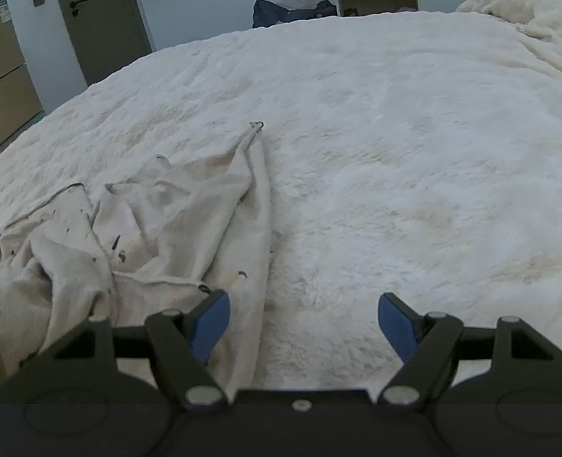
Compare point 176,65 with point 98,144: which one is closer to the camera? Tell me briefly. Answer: Weighing point 176,65 against point 98,144 for camera distance, the nearer is point 98,144.
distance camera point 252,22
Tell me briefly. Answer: Point 252,22 lies at roughly 2001 mm from the camera.
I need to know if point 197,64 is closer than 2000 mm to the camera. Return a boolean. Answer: True
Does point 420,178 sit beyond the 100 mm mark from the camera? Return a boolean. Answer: True
